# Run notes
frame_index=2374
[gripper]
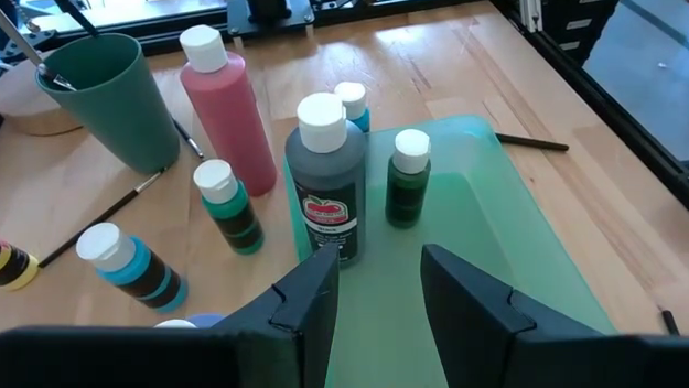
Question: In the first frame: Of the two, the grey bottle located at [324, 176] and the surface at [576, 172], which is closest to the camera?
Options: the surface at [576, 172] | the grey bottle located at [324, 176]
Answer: the grey bottle located at [324, 176]

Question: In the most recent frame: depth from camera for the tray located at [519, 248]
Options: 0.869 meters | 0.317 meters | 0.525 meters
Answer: 0.317 meters

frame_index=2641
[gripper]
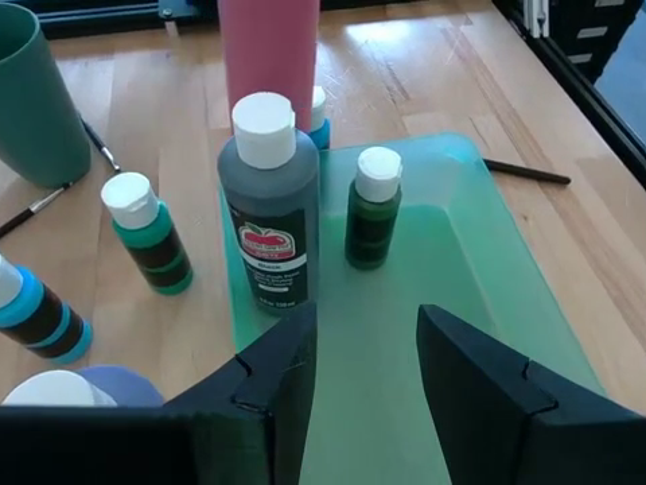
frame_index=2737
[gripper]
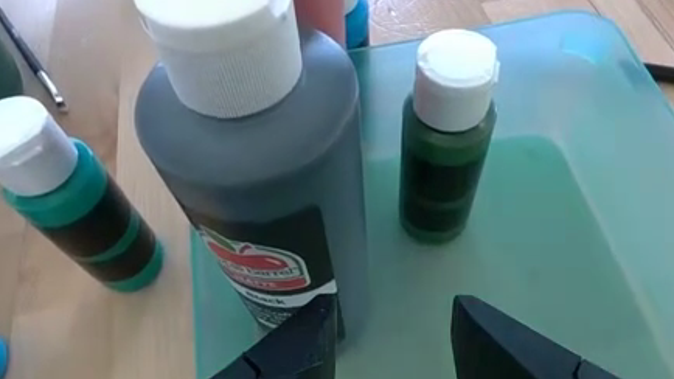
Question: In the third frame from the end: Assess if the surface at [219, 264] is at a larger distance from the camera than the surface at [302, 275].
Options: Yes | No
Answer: Yes

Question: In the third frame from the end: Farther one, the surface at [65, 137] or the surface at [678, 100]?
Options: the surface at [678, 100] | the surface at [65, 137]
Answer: the surface at [678, 100]

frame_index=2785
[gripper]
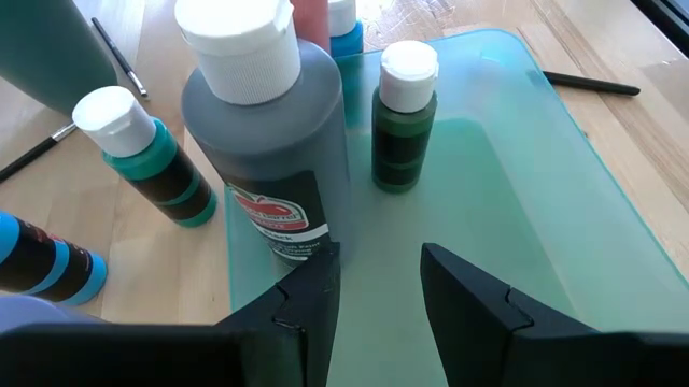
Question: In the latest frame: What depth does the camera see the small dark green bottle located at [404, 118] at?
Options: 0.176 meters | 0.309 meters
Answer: 0.176 meters

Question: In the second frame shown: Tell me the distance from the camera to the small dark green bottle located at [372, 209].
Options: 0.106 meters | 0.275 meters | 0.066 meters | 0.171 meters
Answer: 0.275 meters

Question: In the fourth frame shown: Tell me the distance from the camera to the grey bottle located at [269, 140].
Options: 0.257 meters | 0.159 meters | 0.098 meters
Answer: 0.098 meters

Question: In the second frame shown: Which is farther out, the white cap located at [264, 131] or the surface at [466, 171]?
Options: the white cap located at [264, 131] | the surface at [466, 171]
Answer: the surface at [466, 171]

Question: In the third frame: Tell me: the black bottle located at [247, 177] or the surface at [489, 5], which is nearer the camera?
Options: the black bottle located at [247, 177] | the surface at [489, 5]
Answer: the black bottle located at [247, 177]

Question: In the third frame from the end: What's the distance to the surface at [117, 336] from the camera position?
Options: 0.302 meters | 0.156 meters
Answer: 0.302 meters

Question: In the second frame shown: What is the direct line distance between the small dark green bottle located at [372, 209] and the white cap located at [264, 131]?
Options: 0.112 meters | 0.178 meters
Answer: 0.112 meters

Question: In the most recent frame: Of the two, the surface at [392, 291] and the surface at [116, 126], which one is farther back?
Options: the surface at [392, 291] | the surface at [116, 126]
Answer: the surface at [392, 291]

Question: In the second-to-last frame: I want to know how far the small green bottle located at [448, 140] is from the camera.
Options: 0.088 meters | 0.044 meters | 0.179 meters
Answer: 0.179 meters

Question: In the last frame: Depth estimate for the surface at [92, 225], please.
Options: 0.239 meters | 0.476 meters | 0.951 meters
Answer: 0.239 meters

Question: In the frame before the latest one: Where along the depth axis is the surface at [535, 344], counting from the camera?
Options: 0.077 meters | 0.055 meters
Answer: 0.077 meters

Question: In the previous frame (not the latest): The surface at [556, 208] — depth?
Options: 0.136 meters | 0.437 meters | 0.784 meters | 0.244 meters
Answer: 0.244 meters

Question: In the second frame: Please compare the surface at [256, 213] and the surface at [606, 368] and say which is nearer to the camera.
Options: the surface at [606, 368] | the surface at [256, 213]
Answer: the surface at [256, 213]

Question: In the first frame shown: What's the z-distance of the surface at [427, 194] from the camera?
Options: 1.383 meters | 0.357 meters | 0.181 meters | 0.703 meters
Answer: 0.357 meters

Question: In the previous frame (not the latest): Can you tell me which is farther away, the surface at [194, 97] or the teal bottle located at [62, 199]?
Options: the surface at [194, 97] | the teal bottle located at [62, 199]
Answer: the teal bottle located at [62, 199]

